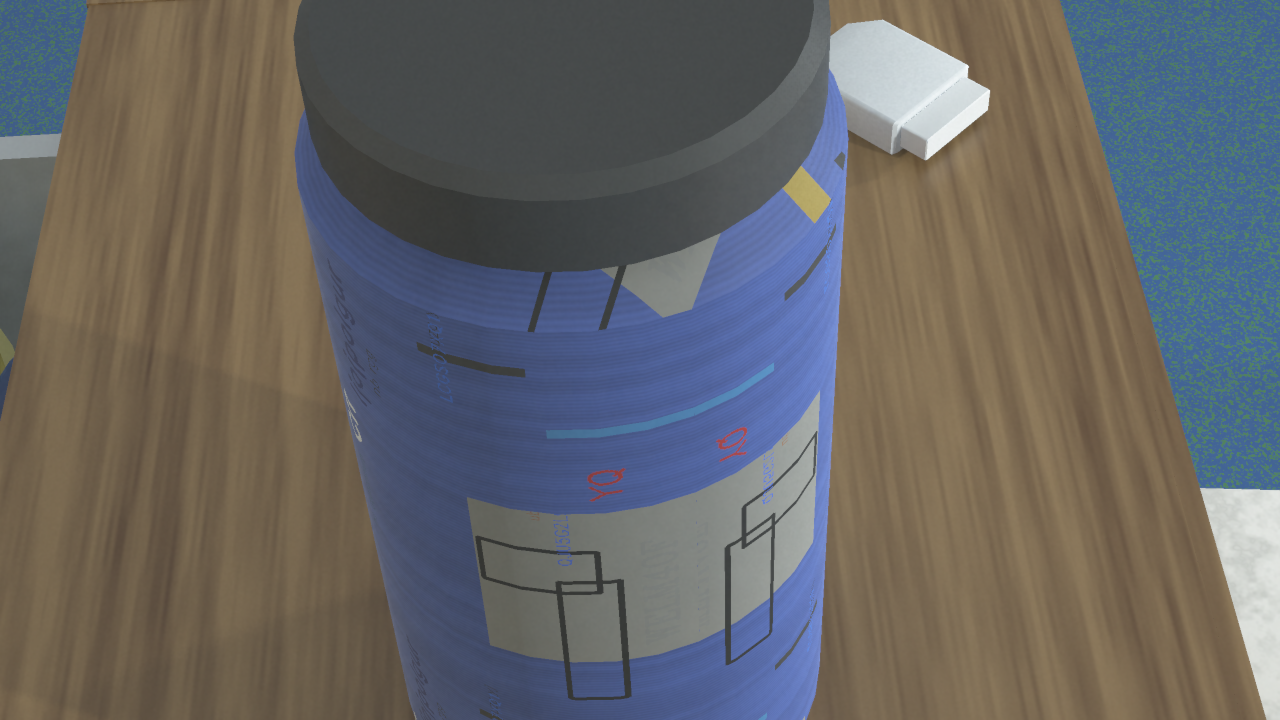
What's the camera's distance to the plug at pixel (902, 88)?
~43.1 centimeters
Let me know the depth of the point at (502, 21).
~24.0 centimeters
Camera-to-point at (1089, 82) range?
~198.1 centimeters
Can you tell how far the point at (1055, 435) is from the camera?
~37.9 centimeters
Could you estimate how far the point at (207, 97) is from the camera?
~45.1 centimeters
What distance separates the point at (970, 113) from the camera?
~43.1 centimeters
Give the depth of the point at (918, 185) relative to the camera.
~42.4 centimeters
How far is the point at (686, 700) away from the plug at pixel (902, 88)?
~17.8 centimeters
